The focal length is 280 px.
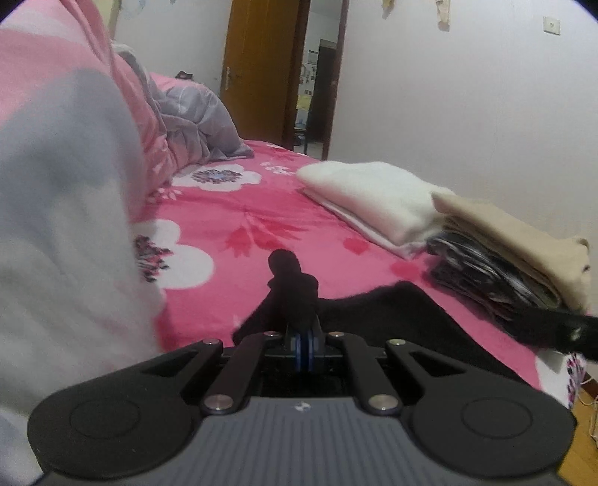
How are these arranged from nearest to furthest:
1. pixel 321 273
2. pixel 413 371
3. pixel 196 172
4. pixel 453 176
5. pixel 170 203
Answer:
pixel 413 371, pixel 321 273, pixel 170 203, pixel 196 172, pixel 453 176

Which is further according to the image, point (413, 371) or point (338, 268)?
point (338, 268)

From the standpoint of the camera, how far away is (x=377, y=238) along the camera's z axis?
0.423 m

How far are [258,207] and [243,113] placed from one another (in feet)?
6.439

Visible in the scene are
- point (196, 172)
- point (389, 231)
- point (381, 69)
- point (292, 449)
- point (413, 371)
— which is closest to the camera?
point (292, 449)

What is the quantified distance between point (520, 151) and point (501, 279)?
1.023 meters

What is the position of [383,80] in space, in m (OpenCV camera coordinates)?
(0.497, -1.053, 1.386)

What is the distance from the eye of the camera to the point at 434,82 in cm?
110.6

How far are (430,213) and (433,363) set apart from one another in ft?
1.324

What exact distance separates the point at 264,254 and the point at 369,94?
159.9 centimetres

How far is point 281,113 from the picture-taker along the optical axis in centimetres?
240.2

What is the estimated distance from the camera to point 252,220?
0.448 metres

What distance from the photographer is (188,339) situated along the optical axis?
224 millimetres

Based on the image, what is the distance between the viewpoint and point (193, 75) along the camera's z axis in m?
1.863

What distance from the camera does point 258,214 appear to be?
0.472 m

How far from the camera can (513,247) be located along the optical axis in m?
0.237

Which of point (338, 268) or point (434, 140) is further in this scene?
point (434, 140)

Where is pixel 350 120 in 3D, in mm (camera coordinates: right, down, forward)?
(337, -921, 1716)

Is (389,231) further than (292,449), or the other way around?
(389,231)

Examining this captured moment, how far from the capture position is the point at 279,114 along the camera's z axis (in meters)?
2.382

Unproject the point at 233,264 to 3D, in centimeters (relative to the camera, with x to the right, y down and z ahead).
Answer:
(-8.2, 0.9, 34.0)

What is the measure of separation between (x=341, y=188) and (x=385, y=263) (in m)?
0.171

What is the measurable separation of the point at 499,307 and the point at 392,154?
1.408m
